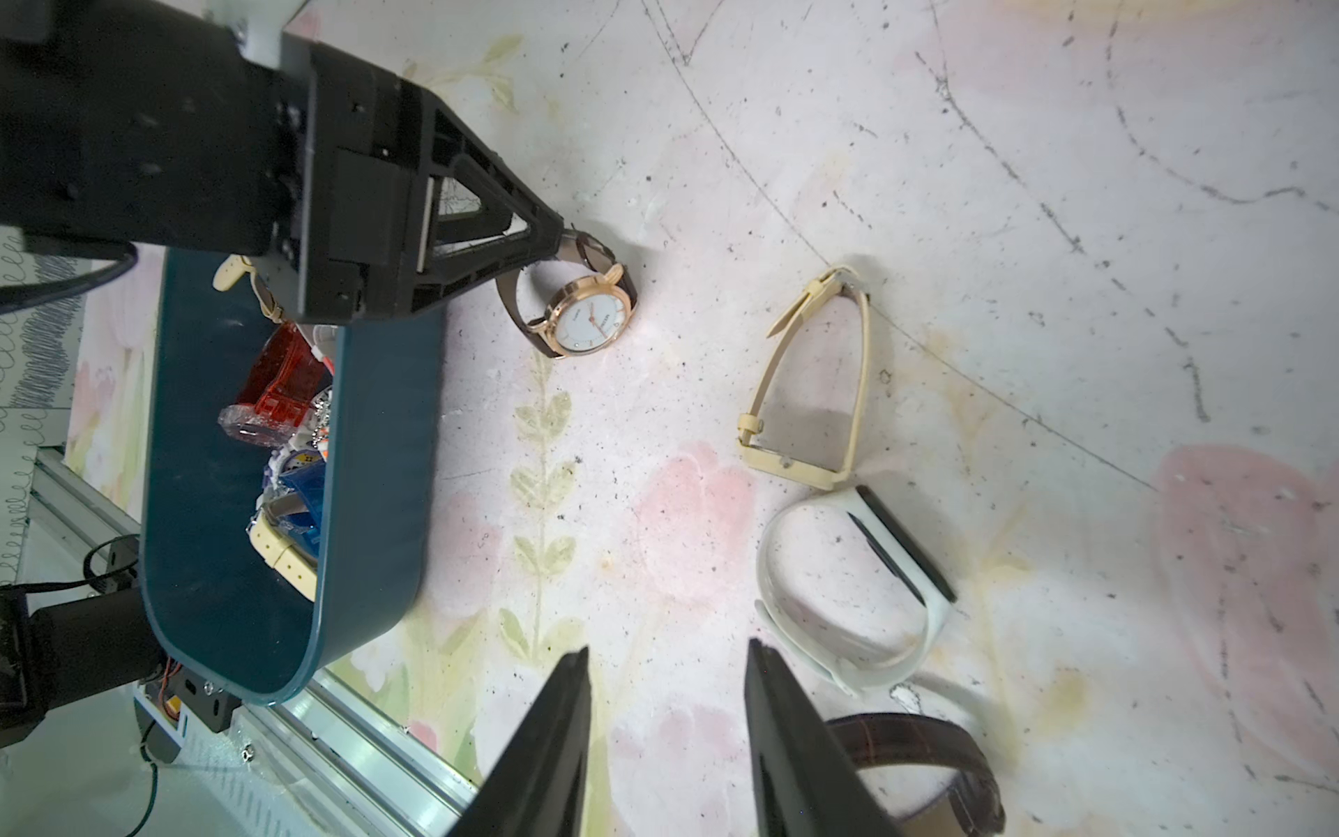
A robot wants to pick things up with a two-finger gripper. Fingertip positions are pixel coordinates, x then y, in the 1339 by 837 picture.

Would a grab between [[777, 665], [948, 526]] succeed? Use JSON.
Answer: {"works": true}

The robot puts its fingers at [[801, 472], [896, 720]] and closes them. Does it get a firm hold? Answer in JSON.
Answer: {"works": false, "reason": "blocked"}

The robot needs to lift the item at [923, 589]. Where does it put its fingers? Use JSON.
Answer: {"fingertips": [[732, 555], [985, 617]]}

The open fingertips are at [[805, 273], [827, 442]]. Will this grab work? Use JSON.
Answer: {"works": false, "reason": "finger_hits_object"}

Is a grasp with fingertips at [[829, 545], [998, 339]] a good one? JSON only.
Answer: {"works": false, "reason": "slips"}

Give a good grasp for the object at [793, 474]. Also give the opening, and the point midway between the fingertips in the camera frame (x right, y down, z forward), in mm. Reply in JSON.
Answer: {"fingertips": [[740, 359], [902, 389]], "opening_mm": 61, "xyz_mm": [60, -13, 183]}

